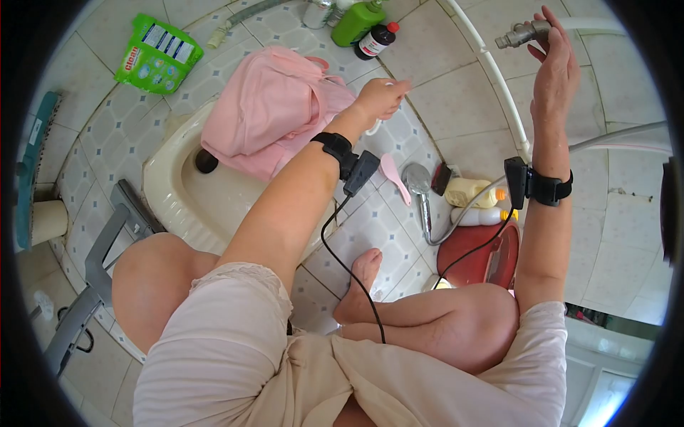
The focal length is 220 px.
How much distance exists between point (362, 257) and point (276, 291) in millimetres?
424

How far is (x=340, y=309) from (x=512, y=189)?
51.7 cm

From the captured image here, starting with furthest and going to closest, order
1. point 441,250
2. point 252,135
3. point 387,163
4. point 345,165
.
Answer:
point 441,250 > point 387,163 > point 252,135 > point 345,165

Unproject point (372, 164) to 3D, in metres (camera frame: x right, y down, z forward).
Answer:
(0.038, -0.072, 0.317)

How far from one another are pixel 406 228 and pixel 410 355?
50.5 centimetres

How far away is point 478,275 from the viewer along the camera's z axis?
59.0 centimetres

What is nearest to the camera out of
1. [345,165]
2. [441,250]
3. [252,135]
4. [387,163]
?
[345,165]

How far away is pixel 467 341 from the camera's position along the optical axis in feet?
0.714

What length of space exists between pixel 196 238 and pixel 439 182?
0.751 metres

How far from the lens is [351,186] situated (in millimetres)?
310

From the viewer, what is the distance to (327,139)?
289 mm

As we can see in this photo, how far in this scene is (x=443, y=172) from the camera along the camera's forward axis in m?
0.713

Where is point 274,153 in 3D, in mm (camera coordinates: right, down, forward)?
(-165, -139, 475)

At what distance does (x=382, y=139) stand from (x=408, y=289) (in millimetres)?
528

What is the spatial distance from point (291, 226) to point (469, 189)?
647mm

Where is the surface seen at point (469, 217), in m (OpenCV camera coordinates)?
(0.439, 0.013, 0.691)

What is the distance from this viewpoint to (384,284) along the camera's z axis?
2.243 ft

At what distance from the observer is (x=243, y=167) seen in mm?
454

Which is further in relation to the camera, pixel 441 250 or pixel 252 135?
pixel 441 250

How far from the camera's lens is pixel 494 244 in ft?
1.774

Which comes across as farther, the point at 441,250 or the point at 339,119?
the point at 441,250

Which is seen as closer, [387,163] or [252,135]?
[252,135]

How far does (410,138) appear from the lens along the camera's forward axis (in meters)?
0.677
